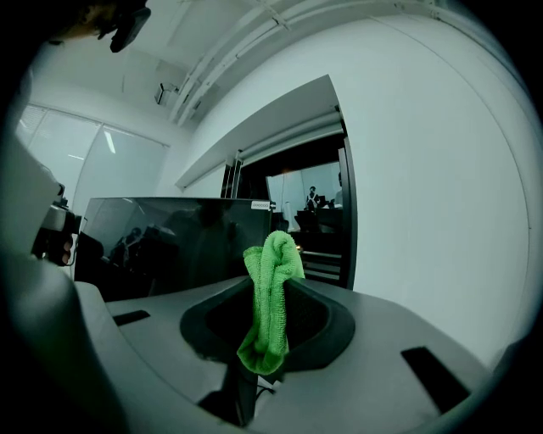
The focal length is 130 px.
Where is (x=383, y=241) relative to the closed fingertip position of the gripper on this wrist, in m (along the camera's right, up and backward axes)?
(0.212, 0.003, -0.081)

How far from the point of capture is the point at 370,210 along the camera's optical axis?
0.21 meters

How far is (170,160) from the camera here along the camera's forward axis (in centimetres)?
159.8

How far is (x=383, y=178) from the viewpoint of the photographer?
7.98 inches

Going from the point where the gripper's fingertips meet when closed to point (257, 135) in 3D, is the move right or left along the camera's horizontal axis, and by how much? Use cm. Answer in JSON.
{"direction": "left", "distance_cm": 7.9}

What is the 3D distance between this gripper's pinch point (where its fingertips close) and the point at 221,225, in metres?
0.08

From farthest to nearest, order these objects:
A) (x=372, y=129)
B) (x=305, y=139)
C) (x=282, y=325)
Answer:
(x=305, y=139) → (x=372, y=129) → (x=282, y=325)

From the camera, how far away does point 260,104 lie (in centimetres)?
55.4

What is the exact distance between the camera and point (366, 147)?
0.753 feet

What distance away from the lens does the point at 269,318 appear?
0.09m

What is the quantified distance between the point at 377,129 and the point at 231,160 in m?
0.99

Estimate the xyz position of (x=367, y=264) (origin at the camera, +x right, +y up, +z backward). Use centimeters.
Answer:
(17.9, -9.6, -19.6)

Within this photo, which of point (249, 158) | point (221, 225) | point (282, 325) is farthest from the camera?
point (249, 158)

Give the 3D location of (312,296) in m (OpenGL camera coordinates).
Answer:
(0.025, -0.051, -0.069)

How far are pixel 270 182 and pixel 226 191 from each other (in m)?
0.37

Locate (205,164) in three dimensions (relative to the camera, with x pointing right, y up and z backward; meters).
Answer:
(-0.621, 0.470, -1.094)

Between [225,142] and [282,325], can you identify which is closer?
[282,325]

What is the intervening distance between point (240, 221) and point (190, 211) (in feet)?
0.24

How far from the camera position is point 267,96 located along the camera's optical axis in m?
0.53

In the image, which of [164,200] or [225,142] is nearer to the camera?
[164,200]

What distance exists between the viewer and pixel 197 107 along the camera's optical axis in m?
1.55

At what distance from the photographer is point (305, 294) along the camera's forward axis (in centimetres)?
7.4

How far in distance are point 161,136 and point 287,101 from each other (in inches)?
83.97

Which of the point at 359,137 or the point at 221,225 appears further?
the point at 359,137

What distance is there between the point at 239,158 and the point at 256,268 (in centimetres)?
93.8

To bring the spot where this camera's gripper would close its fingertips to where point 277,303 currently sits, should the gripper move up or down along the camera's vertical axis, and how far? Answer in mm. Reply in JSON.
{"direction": "down", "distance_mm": 20}

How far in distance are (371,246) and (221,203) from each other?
0.26 m
